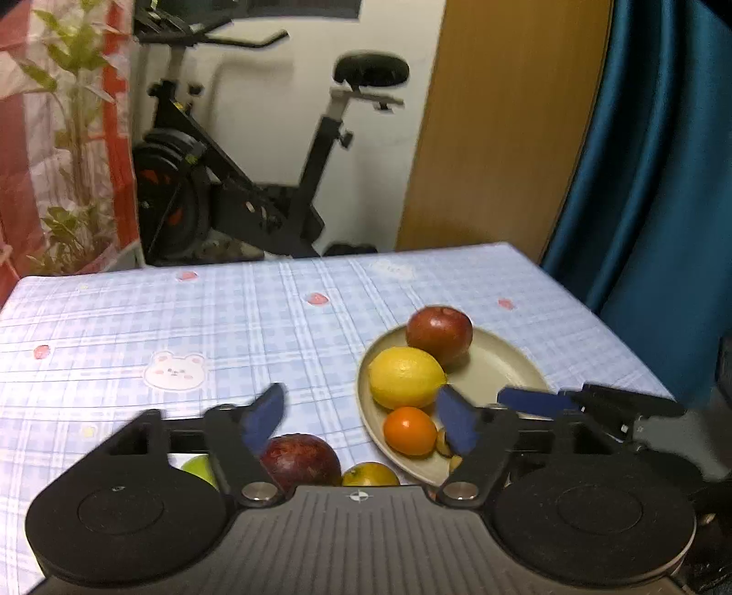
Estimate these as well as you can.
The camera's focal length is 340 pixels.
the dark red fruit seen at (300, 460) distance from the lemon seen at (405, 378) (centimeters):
11.1
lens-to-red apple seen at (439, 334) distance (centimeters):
30.9
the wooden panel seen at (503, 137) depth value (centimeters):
53.0
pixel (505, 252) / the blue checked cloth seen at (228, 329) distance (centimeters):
50.2
